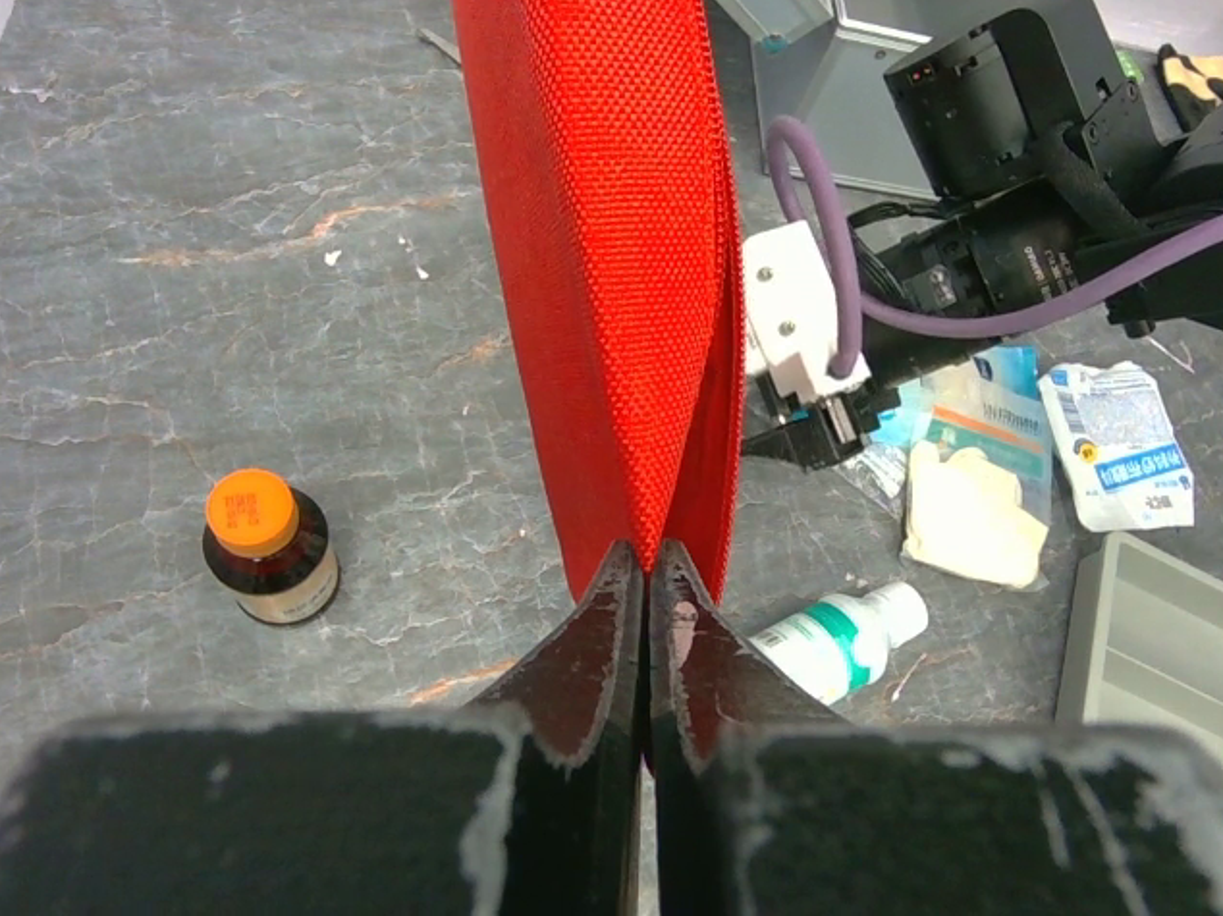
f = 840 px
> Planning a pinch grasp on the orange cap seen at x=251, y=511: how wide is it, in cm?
2.8 cm
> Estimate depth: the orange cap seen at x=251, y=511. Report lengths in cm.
28.9 cm
